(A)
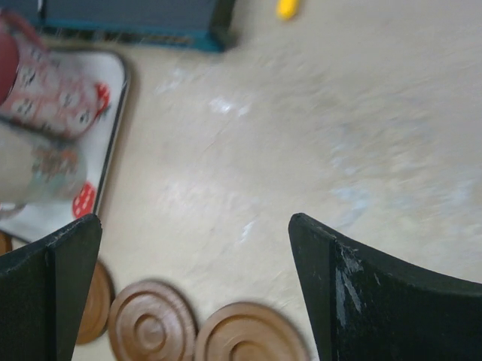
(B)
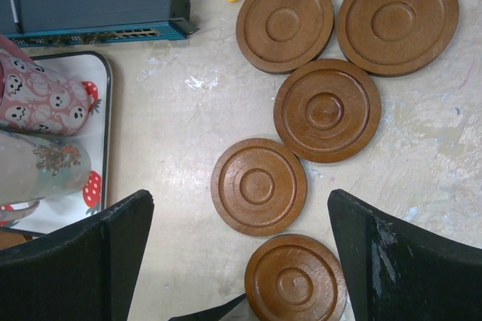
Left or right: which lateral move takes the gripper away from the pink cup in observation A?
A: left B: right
B: right
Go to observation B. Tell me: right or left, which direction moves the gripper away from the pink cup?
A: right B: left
A: right
